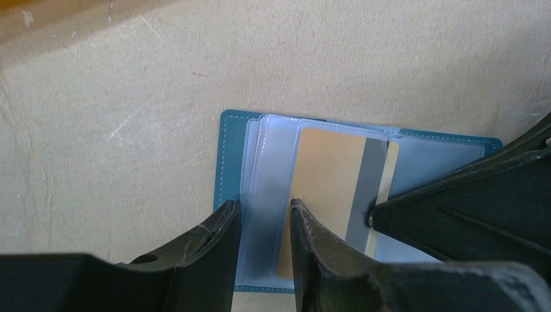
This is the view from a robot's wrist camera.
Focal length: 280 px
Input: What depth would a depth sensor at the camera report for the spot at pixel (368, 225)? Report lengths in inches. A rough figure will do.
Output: about 7 inches
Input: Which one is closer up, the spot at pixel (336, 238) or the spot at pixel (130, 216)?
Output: the spot at pixel (336, 238)
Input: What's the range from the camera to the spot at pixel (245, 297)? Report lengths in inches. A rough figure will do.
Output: about 7 inches
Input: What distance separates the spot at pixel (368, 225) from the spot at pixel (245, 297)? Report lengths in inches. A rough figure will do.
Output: about 3 inches
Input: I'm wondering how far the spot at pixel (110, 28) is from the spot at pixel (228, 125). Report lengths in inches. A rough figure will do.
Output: about 3 inches
